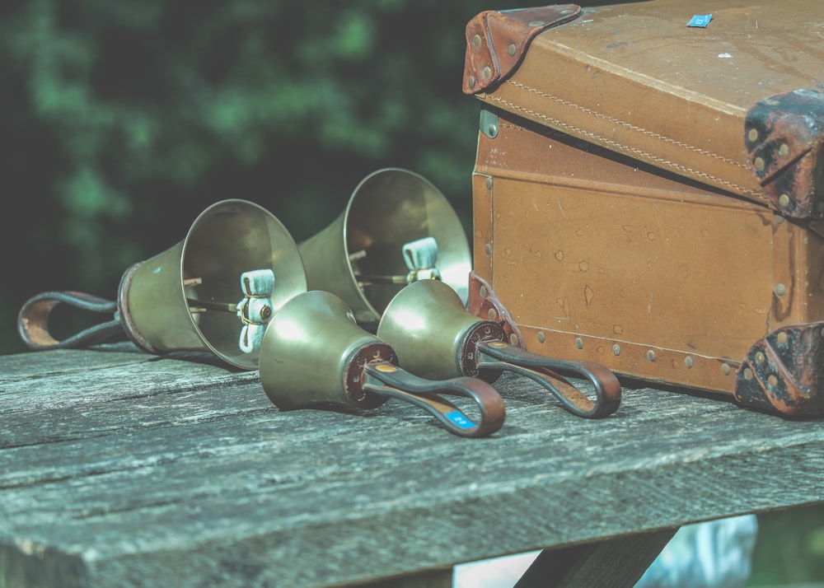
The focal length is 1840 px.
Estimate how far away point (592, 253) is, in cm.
132.2
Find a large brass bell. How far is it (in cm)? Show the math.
Location: (191, 291)
Endpoints: (25, 343), (300, 259)
Span in pixels = √((300 − 25)² + (343 − 259)²) = 288 px
Physical span ≈ 22.9 cm
Depth = focal length × physical span / span in pixels = 1840 × 22.9 / 288 = 146.3 cm
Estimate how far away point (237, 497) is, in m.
1.04
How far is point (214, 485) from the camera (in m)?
1.06
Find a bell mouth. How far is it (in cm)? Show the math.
Location: (224, 268)
Endpoints: (217, 355), (249, 202)
Span in pixels = √((249 − 217)² + (355 − 202)²) = 156 px
Physical span ≈ 12.5 cm
Depth = focal length × physical span / span in pixels = 1840 × 12.5 / 156 = 147.4 cm
